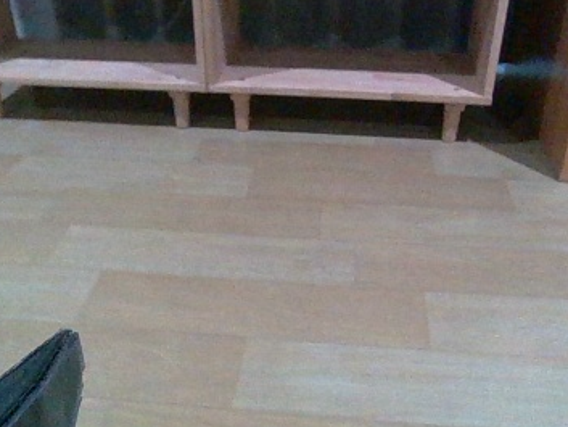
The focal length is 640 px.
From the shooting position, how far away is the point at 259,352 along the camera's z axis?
2.734ft

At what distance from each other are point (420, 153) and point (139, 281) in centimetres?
64.3

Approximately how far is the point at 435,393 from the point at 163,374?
1.098 ft

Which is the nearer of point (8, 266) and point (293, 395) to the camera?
point (293, 395)

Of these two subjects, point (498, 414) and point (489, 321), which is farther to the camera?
point (489, 321)

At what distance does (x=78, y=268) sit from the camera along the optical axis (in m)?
0.973

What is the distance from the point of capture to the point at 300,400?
2.513 feet

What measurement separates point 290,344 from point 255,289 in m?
0.120

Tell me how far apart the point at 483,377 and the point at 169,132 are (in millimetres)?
843

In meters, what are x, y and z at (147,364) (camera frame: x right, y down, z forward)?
(-0.173, 0.192, 0.813)

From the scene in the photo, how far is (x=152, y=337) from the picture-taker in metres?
0.850

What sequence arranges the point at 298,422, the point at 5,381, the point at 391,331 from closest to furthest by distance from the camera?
the point at 5,381 < the point at 298,422 < the point at 391,331

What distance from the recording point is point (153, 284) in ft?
3.092

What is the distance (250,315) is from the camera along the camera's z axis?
892 mm

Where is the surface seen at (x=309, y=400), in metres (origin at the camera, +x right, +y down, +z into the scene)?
(0.031, 0.223, 0.766)

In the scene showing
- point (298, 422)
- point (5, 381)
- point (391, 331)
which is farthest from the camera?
point (391, 331)

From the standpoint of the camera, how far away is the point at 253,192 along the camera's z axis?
45.83 inches

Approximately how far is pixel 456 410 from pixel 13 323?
23.15 inches

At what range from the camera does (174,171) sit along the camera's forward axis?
123.0 centimetres

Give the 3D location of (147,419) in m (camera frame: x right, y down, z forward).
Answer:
(-0.158, 0.238, 0.740)

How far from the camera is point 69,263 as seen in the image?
0.980 meters

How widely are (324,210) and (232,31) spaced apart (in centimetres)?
59.5

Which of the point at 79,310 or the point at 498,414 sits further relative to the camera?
the point at 79,310
